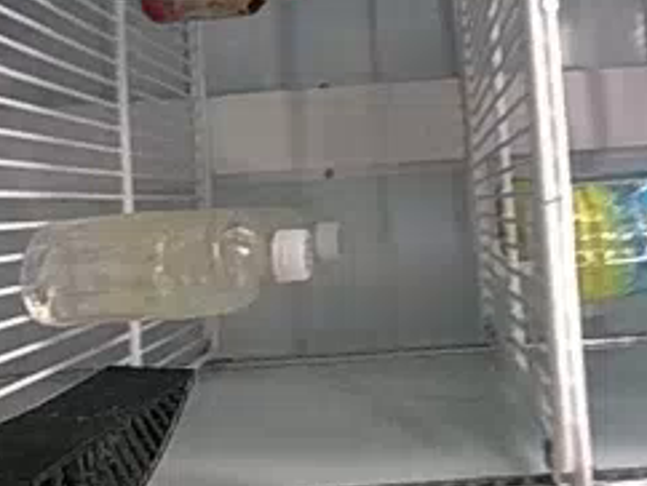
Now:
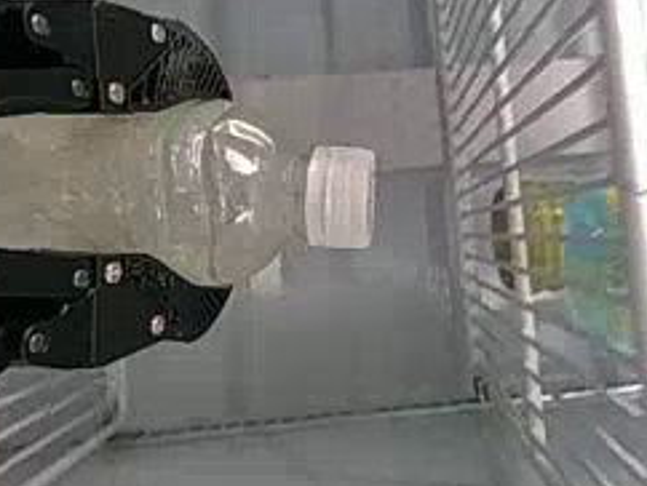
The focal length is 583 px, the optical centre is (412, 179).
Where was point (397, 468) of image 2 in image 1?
[420, 385]
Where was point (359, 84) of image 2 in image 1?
[398, 91]
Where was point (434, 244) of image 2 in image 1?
[457, 221]
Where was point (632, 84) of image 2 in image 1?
[543, 140]
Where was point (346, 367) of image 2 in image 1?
[385, 316]
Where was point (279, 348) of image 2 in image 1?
[333, 300]
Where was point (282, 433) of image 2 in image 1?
[336, 363]
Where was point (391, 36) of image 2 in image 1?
[425, 50]
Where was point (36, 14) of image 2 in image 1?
moved
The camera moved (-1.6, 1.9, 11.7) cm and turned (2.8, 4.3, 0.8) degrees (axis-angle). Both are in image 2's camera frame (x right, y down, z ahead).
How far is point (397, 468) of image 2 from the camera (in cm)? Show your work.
Match in image 1: (420, 385)
Lens distortion: small
Without the rotation = (420, 385) rotated by (-2.8, -4.3, -0.8) degrees = (379, 418)
Disparity in y = 418 − 468 = -50 px
Pixels from centre = 418 − 179 = 239 px
Depth = (focal length × move down − pixels from centre × move ahead) ÷ disparity = (583 × 1.9 − 239 × 11.7) ÷ (-50) = (1107.7 − 2796.3) ÷ (-50) = -1688.6 ÷ (-50) = 33.8 cm
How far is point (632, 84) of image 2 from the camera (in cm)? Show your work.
Match in image 1: (543, 140)
Lens distortion: small
Without the rotation = (543, 140) rotated by (-2.8, -4.3, -0.8) degrees = (497, 167)
Disparity in x = 497 − 632 = -135 px
Pixels from centre = 497 − 412 = 85 px
Depth = (focal length × move right − pixels from centre × move ahead) ÷ disparity = (583 × (-1.6) − 85 × 11.7) ÷ (-135) = (-932.8 − 994.5) ÷ (-135) = -1927.3 ÷ (-135) = 14.3 cm
